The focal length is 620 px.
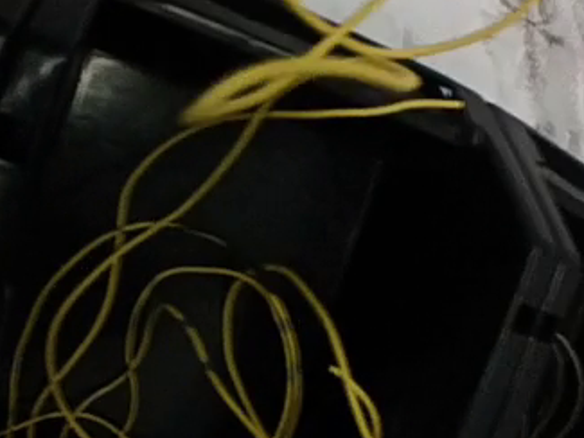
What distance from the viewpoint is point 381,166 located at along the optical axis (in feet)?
0.652

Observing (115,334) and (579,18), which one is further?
(579,18)

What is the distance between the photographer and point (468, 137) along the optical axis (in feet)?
0.521

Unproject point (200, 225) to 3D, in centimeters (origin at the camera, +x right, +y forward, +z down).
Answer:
(-2.7, 18.2, 0.2)

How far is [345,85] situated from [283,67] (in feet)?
0.061

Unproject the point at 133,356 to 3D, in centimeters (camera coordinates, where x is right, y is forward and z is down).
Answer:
(-4.7, 17.9, 4.1)

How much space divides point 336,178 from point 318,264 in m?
0.028

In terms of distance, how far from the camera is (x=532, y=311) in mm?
134

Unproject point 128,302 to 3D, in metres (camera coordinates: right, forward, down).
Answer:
(-0.048, 0.177, 0.025)

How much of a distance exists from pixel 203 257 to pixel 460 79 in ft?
0.359

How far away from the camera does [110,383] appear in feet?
0.581

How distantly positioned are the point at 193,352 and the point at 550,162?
0.130 meters

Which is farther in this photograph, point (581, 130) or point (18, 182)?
point (581, 130)

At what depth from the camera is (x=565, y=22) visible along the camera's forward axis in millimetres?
228

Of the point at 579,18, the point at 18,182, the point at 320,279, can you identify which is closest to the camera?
the point at 18,182

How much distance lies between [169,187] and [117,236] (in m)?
0.021

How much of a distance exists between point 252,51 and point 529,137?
9.7 centimetres

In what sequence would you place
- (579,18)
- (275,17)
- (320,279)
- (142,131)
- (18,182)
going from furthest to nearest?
(579,18), (320,279), (142,131), (275,17), (18,182)

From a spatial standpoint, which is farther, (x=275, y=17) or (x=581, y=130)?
(x=581, y=130)

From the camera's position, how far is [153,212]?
0.177 m

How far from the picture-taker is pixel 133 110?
17.0cm

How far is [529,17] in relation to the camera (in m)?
0.221

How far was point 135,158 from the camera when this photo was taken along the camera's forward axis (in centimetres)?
17.2
